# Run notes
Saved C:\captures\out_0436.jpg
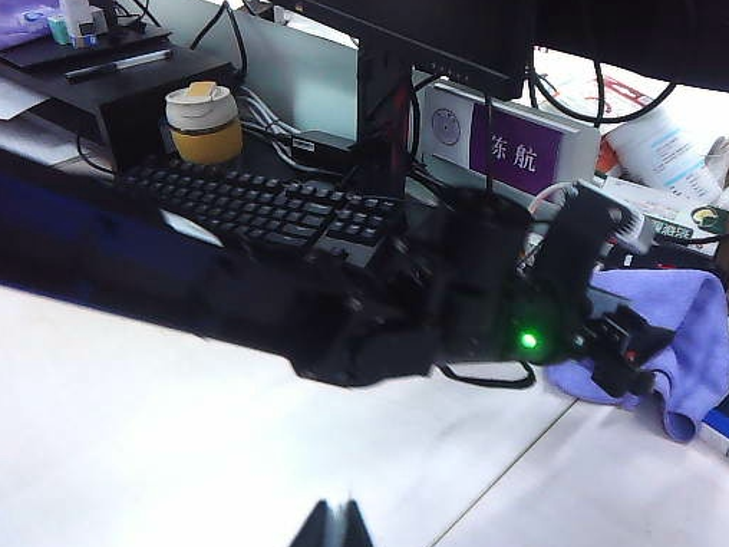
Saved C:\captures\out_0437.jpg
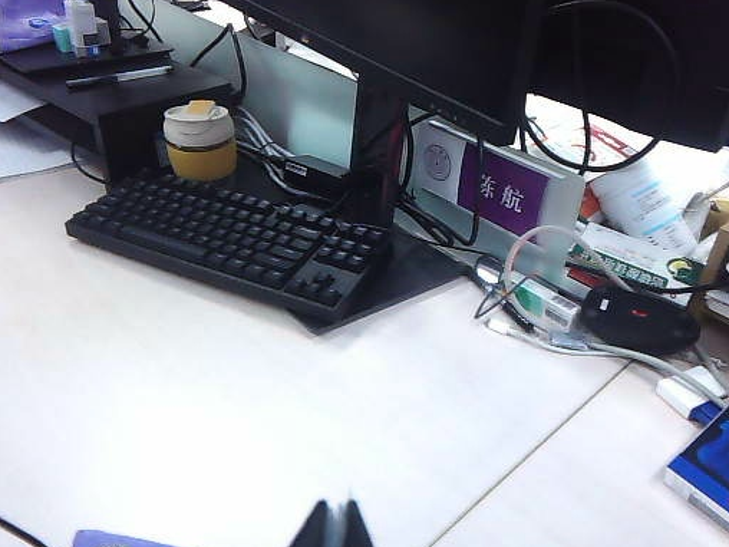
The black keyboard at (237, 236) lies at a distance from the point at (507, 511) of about 409 millimetres.
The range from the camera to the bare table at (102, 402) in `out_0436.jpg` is 572 millimetres.
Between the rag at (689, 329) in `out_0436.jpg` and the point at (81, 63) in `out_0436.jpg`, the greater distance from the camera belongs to the point at (81, 63) in `out_0436.jpg`.
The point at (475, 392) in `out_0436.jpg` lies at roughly 564 millimetres from the camera.
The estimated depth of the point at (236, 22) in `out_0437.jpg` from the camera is 1086 millimetres.
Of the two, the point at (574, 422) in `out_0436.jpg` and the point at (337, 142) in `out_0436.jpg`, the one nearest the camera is the point at (574, 422) in `out_0436.jpg`.
